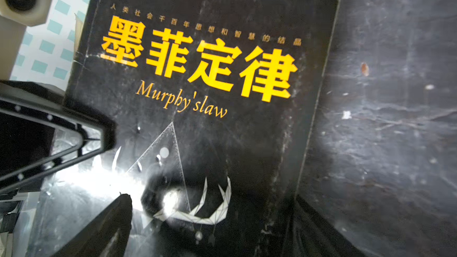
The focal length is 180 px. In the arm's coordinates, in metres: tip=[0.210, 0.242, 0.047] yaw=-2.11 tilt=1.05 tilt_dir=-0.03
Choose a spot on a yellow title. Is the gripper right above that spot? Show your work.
Yellow title: pixel (200, 64)
Going straight down, the gripper lands at: (210, 205)
Gap right in the picture: about 0.007 m, ignoring height (the point only appears left of the landing spot because of the viewpoint)
Gap up in the picture: about 0.074 m
Picture right, in the arm's axes = (cos(yaw), sin(yaw)) = (cos(-2.11), sin(-2.11)) = (-0.513, -0.858)
Picture up, in the arm's axes = (-sin(yaw), cos(yaw)) = (0.858, -0.513)
Move = gap right * picture right + gap up * picture up = 0.007 * (-0.513, -0.858) + 0.074 * (0.858, -0.513) = (0.060, -0.044) m
Goal = tip + move = (0.210, 0.242) + (0.060, -0.044) = (0.270, 0.198) m
Length of the move = sqrt(0.060^2 + (-0.044)^2) = 0.074 m
Lined up (within 0.02 m)? 0.074 >= 0.02, so no
